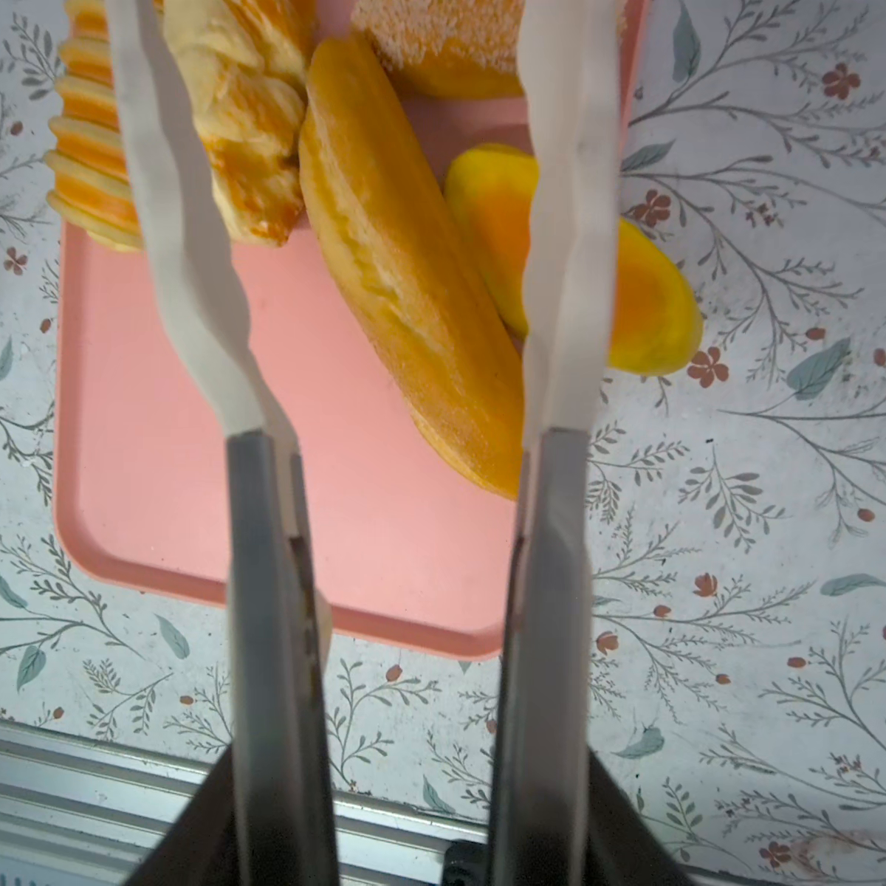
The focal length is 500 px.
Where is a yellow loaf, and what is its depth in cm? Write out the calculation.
Pixel: (402, 266)
Edges: (348, 302), (466, 246)
Apparent size = sqrt((466 - 348)^2 + (302 - 246)^2) = 131 px
Actual size: about 5.2 cm
Distance = focal length * actual size / apparent size = 500 * 5.2 / 131 = 19.8 cm
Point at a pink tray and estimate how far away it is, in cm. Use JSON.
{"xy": [411, 533], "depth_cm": 26.5}
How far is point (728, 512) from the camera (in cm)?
24.9
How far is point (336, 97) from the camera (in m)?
0.189
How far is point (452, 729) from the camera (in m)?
0.281
